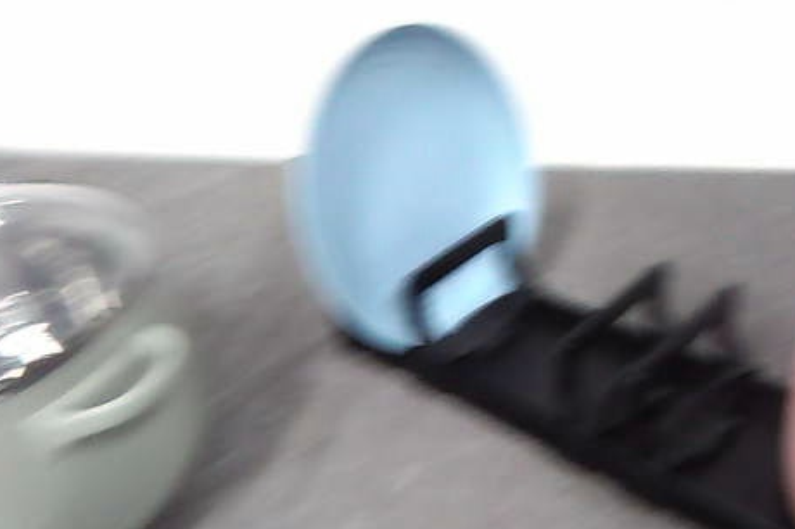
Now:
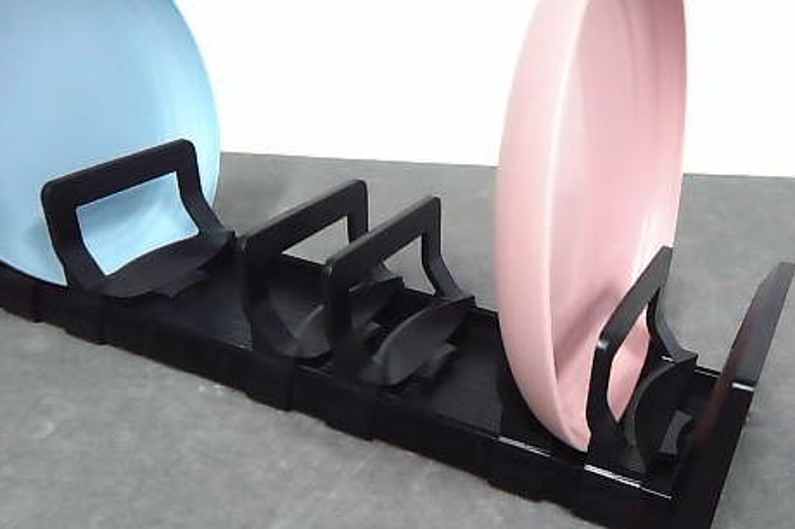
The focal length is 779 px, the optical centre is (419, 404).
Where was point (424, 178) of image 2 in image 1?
[712, 190]
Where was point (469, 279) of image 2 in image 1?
[753, 325]
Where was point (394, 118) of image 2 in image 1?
[685, 127]
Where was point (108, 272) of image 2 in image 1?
[446, 330]
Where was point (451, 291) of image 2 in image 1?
[736, 359]
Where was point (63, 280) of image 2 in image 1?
[408, 346]
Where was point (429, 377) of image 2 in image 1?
[711, 451]
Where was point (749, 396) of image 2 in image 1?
out of view
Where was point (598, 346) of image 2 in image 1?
out of view
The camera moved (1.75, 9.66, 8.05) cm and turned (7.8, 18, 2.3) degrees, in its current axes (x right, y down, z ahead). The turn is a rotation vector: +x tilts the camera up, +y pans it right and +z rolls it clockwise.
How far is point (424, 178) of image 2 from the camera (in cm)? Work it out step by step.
In image 1: (712, 190)
Lens distortion: small
Corrected for the turn = (712, 190) rotated by (-7.8, -18, -2.3) degrees = (444, 305)
Shift in y = 305 − 178 = 127 px
Pixels from centre = 305 − 404 = -99 px
Depth = (focal length × move down − pixels from centre × move ahead) ÷ shift = (779 × 9.66 − (-99) × 8.05) ÷ 127 = (7525.14 − (-796.95)) ÷ 127 = 8322.09 ÷ 127 = 65.5 cm
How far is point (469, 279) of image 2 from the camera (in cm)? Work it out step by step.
In image 1: (753, 325)
Lens distortion: small
Corrected for the turn = (753, 325) rotated by (-7.8, -18, -2.3) degrees = (488, 427)
Shift in y = 427 − 279 = 148 px
Pixels from centre = 427 − 404 = 23 px
Depth = (focal length × move down − pixels from centre × move ahead) ÷ shift = (779 × 9.66 − 23 × 8.05) ÷ 148 = (7525.14 − 185.15) ÷ 148 = 7339.99 ÷ 148 = 49.6 cm
